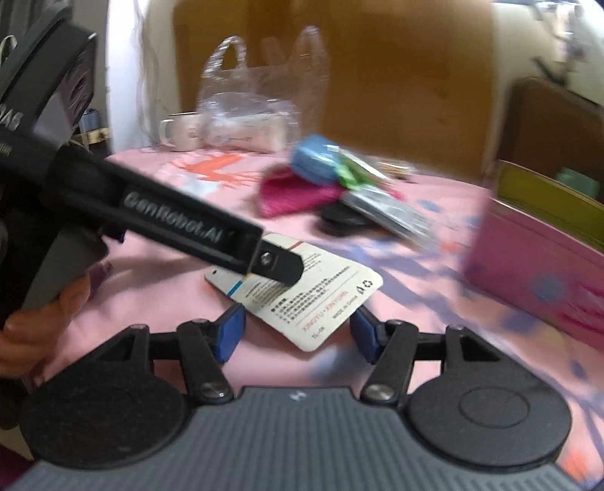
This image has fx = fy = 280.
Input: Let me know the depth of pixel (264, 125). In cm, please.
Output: About 47.7 centimetres from the camera.
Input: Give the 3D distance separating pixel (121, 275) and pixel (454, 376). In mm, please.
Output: Approximately 217 millimetres.
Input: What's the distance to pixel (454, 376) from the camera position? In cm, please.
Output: About 5.4 centimetres from the camera.
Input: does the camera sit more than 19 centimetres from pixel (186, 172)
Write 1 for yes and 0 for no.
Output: 1
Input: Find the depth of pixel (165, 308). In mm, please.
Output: About 158 millimetres.
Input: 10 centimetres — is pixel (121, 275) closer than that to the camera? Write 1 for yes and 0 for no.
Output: 0
